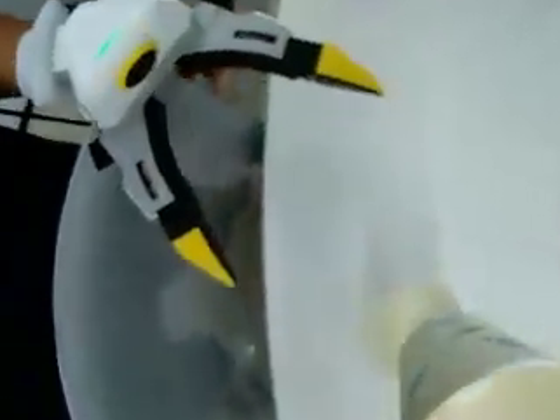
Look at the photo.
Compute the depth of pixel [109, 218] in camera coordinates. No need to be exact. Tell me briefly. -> Maybe 306 mm.
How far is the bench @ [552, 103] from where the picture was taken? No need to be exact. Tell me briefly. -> About 324 mm.
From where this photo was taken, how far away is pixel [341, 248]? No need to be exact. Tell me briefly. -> Roughly 350 mm from the viewpoint.
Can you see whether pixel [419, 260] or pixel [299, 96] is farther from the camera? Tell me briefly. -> Pixel [299, 96] is farther.
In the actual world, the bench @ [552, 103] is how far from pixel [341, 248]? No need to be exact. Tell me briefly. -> I'd say 291 mm.
